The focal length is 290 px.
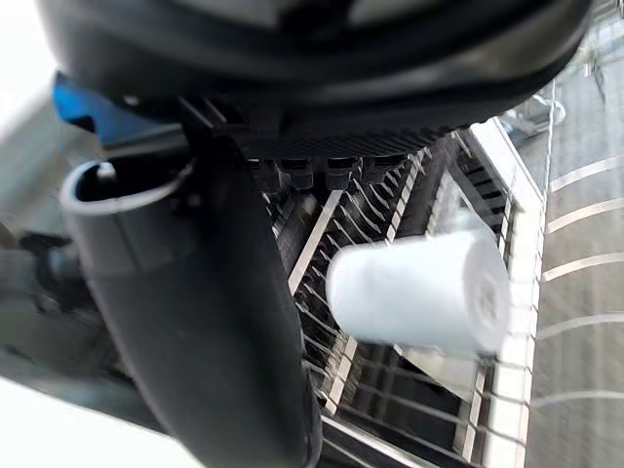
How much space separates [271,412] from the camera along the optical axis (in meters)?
0.070

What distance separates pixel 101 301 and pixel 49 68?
320mm

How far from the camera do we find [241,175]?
0.060 metres

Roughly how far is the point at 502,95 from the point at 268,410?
81 mm

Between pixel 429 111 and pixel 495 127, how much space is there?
0.644 meters

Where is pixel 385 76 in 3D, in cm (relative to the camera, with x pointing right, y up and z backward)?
(1.1, 2.6, -4.6)

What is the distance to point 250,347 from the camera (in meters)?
0.062

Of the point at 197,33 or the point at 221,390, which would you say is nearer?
the point at 197,33

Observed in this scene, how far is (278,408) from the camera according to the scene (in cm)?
7.1

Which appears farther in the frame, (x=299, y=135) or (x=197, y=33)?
(x=299, y=135)

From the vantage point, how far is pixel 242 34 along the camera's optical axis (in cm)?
4.1

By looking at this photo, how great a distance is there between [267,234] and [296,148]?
0.079 feet

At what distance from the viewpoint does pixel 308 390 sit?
83 millimetres

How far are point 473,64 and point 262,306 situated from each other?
58 mm

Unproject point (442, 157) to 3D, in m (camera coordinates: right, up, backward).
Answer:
(0.186, 0.123, -0.436)

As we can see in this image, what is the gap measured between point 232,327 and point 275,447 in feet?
0.128

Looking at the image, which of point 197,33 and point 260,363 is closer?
point 197,33

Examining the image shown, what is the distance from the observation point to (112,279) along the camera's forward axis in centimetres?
4.7

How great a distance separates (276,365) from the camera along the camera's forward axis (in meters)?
0.068

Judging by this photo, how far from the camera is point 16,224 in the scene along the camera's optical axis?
0.195m

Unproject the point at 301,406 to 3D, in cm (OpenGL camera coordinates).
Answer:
(-0.4, -4.4, -7.9)
